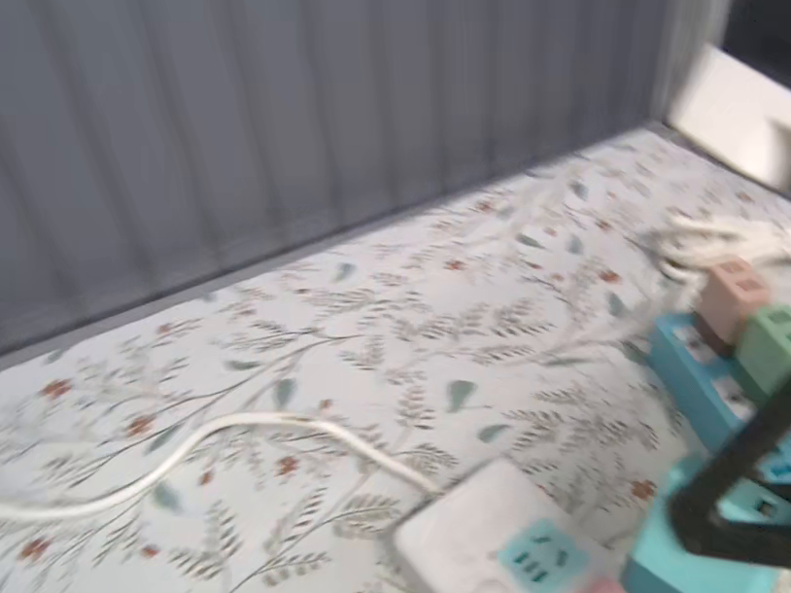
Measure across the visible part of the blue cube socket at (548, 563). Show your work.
Real size ≈ 3.2 cm
Edge pixels: (520, 533), (567, 584)
Size in the image = sqrt((567 - 520)^2 + (584 - 533)^2) = 69 px
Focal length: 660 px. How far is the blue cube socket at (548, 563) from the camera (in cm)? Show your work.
Depth = focal length * real size / size in the image = 660 * 3.2 / 69 = 30.6 cm
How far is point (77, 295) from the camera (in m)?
0.510
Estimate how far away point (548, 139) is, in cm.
70.5
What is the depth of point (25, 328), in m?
0.502
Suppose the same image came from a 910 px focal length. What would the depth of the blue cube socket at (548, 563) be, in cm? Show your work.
Depth = focal length * real size / size in the image = 910 * 3.2 / 69 = 42.2 cm
